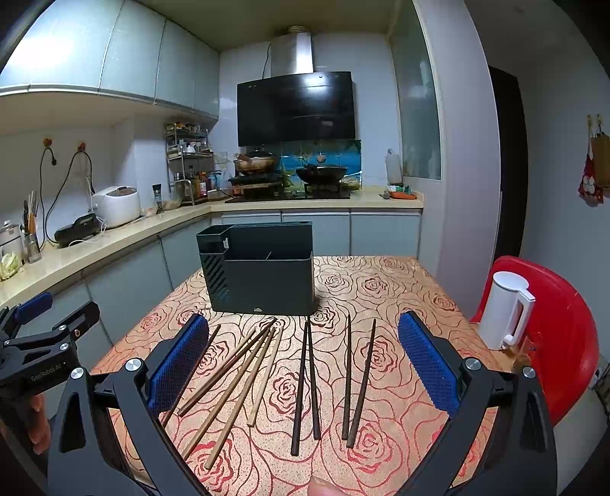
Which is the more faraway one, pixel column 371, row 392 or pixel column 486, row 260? pixel column 486, row 260
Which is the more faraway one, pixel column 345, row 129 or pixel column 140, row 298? pixel column 345, row 129
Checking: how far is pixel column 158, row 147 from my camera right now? approx. 4.0 feet
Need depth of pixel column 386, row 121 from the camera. approx. 4.8 feet
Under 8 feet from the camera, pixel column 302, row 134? yes
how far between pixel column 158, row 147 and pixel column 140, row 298 approx. 3.4 feet
